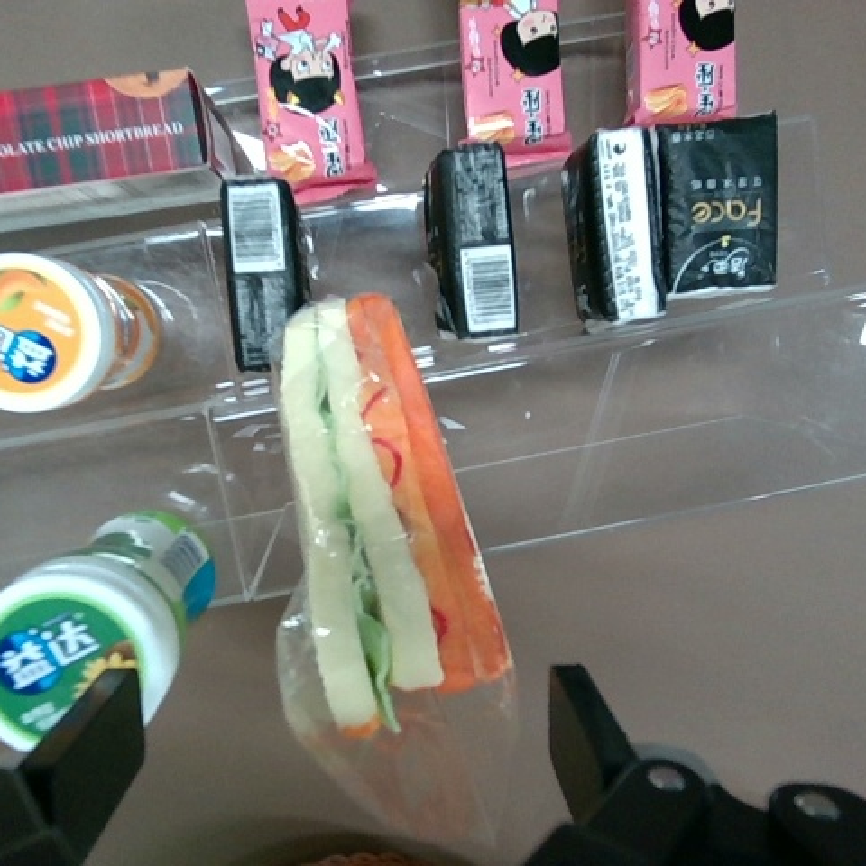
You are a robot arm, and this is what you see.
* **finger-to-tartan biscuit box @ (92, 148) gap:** 0.244 m.
